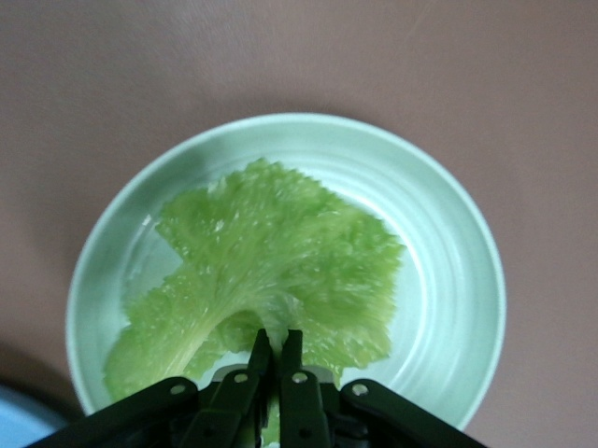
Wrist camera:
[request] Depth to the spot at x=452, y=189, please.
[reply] 16.3 centimeters
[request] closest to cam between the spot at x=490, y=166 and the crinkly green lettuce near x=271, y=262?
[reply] The crinkly green lettuce near x=271, y=262
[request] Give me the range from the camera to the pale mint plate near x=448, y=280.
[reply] 17.3 centimeters
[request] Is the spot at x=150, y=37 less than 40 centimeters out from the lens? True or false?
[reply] True
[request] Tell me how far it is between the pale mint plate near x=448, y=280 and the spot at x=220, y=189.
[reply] 11.5 centimeters
